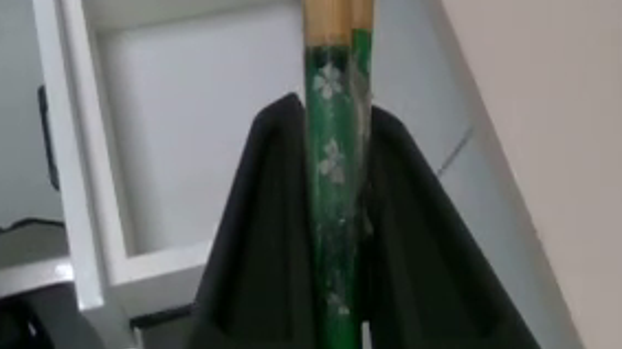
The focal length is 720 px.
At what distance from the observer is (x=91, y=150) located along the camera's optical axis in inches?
22.42

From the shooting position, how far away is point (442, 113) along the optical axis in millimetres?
375

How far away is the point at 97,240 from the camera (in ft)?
1.72

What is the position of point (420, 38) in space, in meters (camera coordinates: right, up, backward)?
(0.058, 0.073, -0.382)

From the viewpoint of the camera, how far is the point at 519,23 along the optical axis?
1.011ft

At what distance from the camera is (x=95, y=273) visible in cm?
49.9

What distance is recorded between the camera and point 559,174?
28.4 centimetres

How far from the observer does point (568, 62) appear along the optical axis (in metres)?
0.30

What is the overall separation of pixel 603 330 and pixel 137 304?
0.42 metres

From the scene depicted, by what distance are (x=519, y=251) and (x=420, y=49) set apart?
0.472 feet

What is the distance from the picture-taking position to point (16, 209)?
1.02m

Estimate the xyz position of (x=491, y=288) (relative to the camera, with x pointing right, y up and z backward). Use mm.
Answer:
(22, -14, -90)

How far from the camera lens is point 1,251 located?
797mm

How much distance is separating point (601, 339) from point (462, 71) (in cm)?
11.7

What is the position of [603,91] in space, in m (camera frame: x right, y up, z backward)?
(0.121, 0.035, -0.301)

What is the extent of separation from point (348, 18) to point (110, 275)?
1.544 feet

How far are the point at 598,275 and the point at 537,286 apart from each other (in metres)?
0.02
